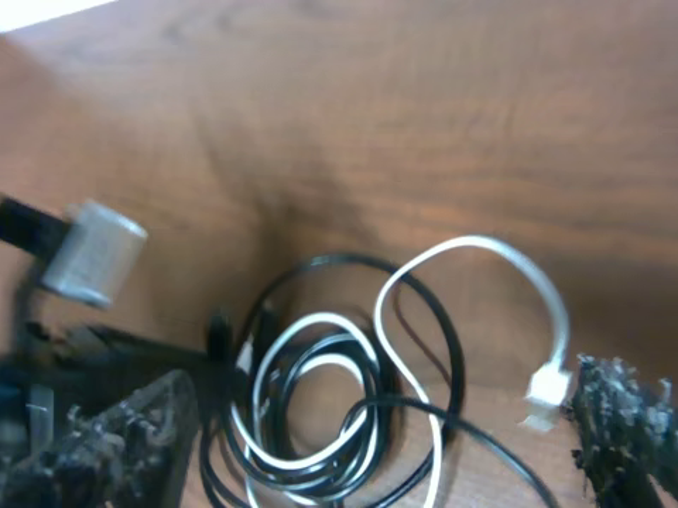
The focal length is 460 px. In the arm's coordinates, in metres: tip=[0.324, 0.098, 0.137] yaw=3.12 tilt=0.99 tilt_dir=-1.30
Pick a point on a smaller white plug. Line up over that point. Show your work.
Smaller white plug: pixel (550, 383)
Going straight down, the gripper lands at: (501, 466)
Gap right in the image ~ 0.027 m
Gap up in the image ~ 0.035 m
Image right, in the arm's axes = (cos(yaw), sin(yaw)) = (cos(3.12), sin(3.12)) = (-1.000, 0.022)
Image up, in the arm's axes = (-sin(yaw), cos(yaw)) = (-0.022, -1.000)
Move = gap right * image right + gap up * image up = 0.027 * (-1.000, 0.022) + 0.035 * (-0.022, -1.000) = (-0.028, -0.034) m
New position = tip + move = (0.324, 0.098) + (-0.028, -0.034) = (0.296, 0.064) m
Length of the move = sqrt((-0.028)**2 + (-0.034)**2) = 0.044 m
Lined up to begin with (within 0.02 m)? 0.044 >= 0.02, so no
